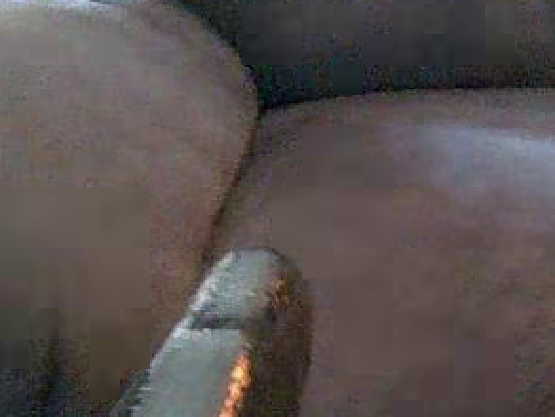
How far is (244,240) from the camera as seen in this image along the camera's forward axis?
0.512 meters

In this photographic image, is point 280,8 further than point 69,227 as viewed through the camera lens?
Yes

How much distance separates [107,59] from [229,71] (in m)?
0.219

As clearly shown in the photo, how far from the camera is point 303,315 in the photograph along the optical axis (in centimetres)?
9.4

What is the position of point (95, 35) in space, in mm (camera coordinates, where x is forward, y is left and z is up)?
(595, 129, 124)

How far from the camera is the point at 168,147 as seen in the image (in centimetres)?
51.3

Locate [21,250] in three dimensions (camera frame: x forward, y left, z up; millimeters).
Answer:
(361, 112, -19)

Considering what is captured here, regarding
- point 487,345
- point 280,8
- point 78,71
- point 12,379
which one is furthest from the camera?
point 280,8

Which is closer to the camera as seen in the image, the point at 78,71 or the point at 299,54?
the point at 78,71

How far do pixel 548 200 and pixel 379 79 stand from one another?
33.9 cm

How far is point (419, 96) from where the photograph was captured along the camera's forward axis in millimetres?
777

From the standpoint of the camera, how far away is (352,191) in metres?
0.549

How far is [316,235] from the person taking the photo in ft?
1.655

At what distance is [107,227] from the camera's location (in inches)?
15.96

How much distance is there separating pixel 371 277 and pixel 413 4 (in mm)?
418

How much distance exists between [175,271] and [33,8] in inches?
11.09

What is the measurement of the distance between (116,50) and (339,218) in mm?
208

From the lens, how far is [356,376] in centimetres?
40.9

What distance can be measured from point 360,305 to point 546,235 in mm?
133

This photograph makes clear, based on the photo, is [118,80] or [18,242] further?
[118,80]

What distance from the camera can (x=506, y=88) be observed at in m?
0.788

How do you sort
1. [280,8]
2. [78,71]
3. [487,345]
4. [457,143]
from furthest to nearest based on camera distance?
[280,8] → [457,143] → [78,71] → [487,345]

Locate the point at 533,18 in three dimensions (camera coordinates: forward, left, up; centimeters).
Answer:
(79.2, -26.7, 20.0)
